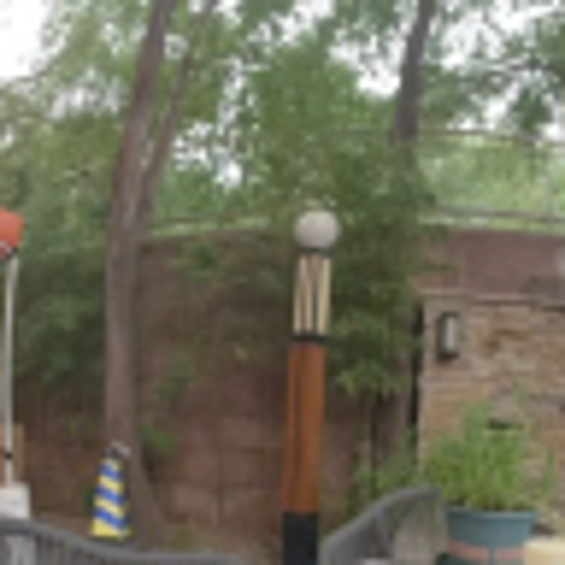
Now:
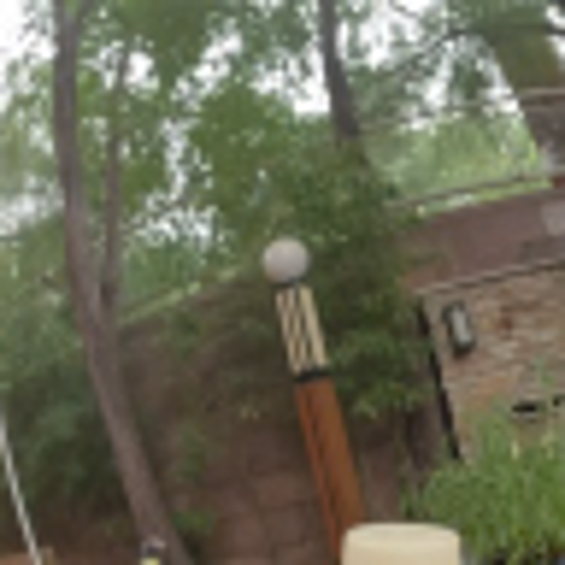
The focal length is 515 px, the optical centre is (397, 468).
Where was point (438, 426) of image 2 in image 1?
[404, 418]
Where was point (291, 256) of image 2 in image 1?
[323, 226]
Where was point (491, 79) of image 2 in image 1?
[552, 117]
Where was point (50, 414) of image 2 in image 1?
[54, 303]
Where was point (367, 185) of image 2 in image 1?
[410, 186]
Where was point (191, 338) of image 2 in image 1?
[207, 272]
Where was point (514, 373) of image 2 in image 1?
[485, 390]
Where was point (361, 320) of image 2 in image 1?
[365, 302]
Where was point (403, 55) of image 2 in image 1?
[477, 68]
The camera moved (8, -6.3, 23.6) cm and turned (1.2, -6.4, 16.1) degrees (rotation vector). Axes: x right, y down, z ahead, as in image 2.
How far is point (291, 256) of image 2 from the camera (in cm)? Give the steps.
Match in image 1: (323, 226)
Lens distortion: too large to triangulate
Depth by eye ≈ 239.2 cm
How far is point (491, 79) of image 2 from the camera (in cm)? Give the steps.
Match in image 1: (552, 117)
Lens distortion: too large to triangulate
Depth by eye ≈ 287.7 cm
